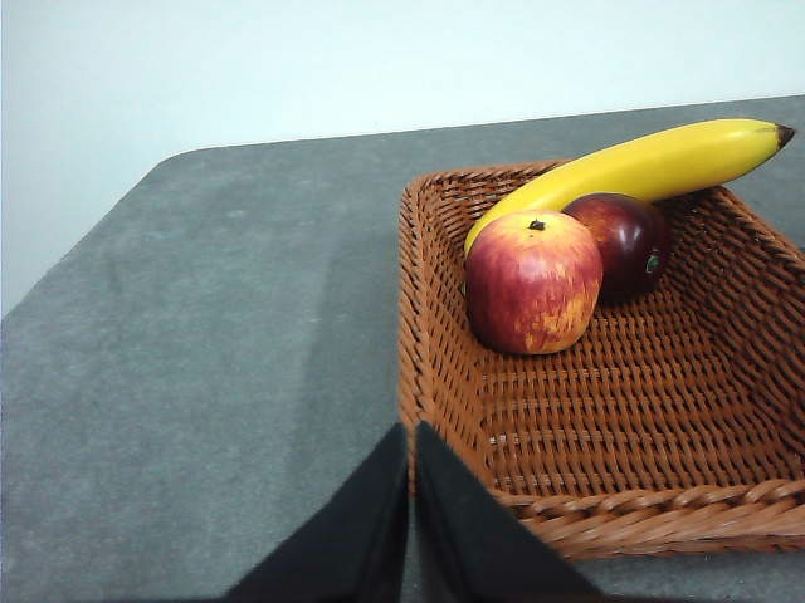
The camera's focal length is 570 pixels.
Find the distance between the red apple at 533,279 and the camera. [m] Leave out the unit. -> 0.273
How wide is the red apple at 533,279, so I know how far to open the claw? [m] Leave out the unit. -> 0.067
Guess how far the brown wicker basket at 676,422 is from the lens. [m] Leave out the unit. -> 0.265
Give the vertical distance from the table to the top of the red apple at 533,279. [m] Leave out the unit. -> 0.079
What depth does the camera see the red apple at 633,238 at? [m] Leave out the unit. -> 0.316
